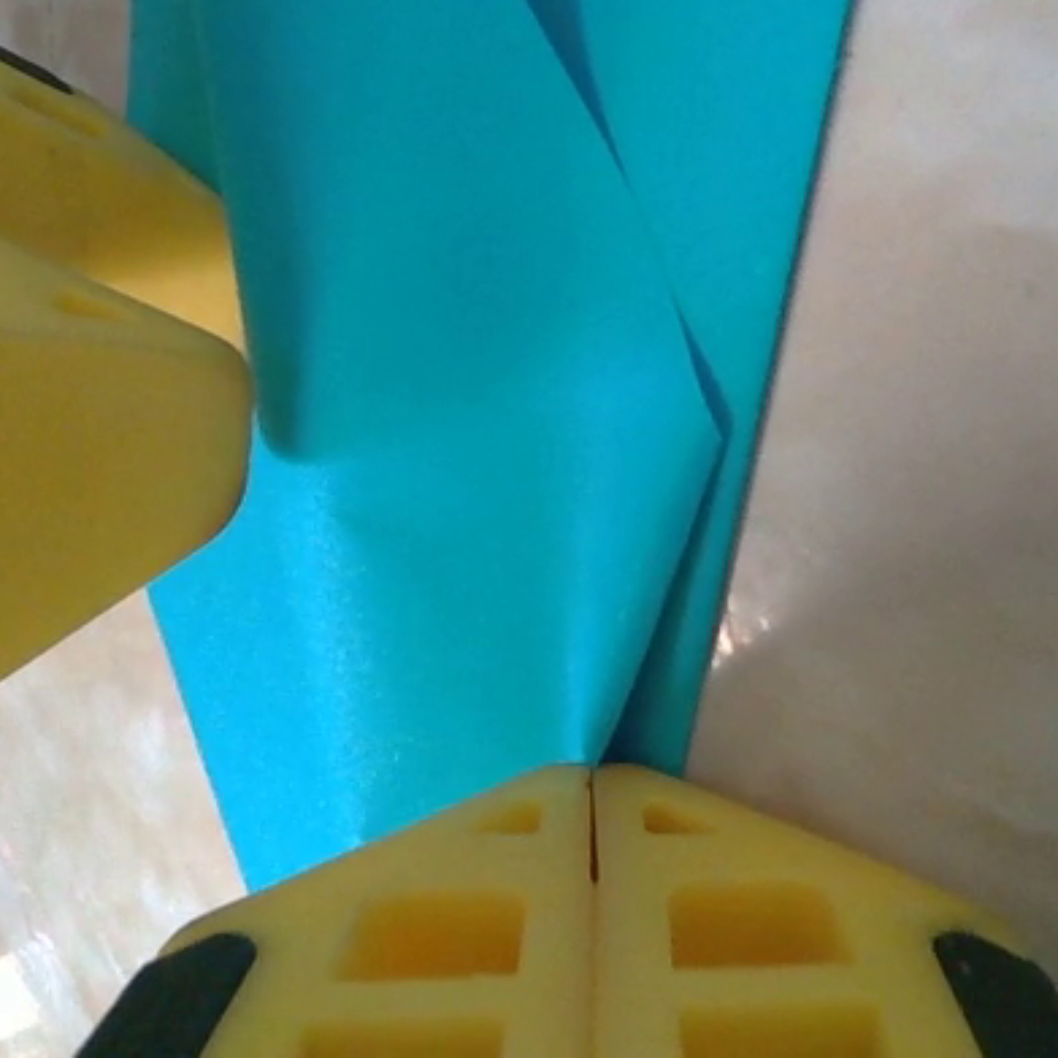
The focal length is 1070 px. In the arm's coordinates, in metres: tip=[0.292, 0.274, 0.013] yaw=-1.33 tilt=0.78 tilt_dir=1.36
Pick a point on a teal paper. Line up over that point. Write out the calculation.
Teal paper: at (488, 31)
Where the gripper would land: (610, 810)
Error right in the image ≈ -0.007 m
Error up in the image ≈ 0.068 m
Image right, in the arm's axes = (cos(yaw), sin(yaw)) = (cos(-1.33), sin(-1.33)) = (0.238, -0.971)
Image up, in the arm's axes = (-sin(yaw), cos(yaw)) = (0.971, 0.238)
Move = error right × image right + error up × image up = -0.007 × (0.238, -0.971) + 0.068 × (0.971, 0.238) = (0.064, 0.023) m
New position = tip + move = (0.292, 0.274) + (0.064, 0.023) = (0.356, 0.297) m
Distance to move = √(0.064² + 0.023²) = 0.068 m
Lined up to begin with (within 0.02 m)? 0.068 ≥ 0.02, so no
